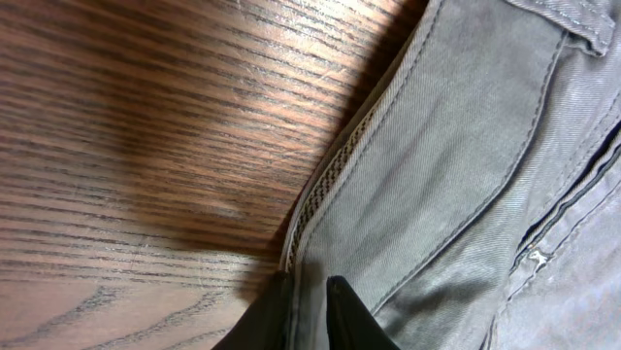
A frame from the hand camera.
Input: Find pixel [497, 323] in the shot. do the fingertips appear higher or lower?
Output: Higher.
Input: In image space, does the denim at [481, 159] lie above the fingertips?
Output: Yes.
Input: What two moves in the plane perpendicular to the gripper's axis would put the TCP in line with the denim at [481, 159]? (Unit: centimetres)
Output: Right by 6.3 centimetres; up by 2.7 centimetres.
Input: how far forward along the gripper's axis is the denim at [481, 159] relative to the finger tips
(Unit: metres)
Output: 0.034 metres.
